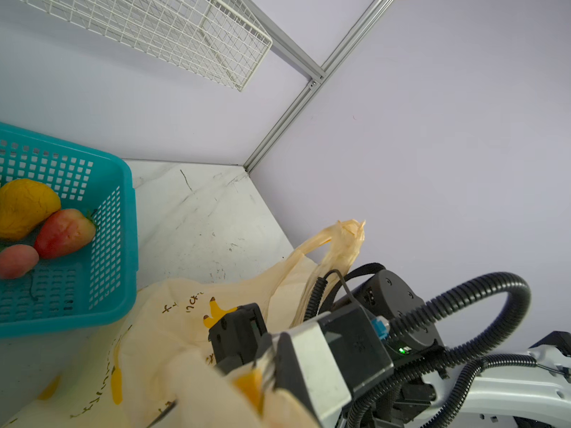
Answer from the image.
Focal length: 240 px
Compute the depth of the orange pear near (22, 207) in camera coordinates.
It's roughly 31.4cm from the lens.
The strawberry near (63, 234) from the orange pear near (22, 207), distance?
5.6cm
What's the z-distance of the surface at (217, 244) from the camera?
Around 59.2cm.
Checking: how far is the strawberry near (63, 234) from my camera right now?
The camera is 33.7cm from the strawberry near (63, 234).
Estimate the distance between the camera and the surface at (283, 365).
7.6cm, roughly.
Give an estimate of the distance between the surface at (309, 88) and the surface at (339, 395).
That's roughly 80.7cm.
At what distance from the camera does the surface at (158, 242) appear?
Approximately 48.5cm.
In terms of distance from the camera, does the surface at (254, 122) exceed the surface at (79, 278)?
yep
